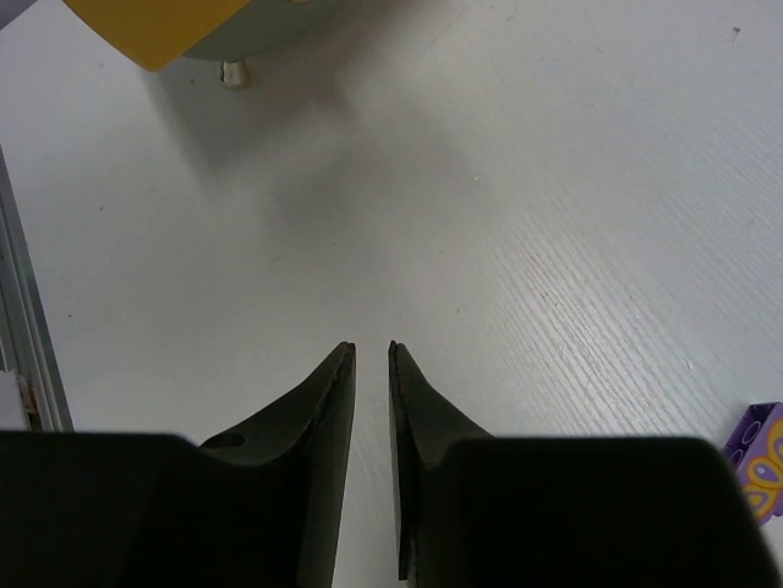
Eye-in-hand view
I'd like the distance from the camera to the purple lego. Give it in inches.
8.3 inches.
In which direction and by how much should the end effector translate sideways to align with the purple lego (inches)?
6.6 inches right.
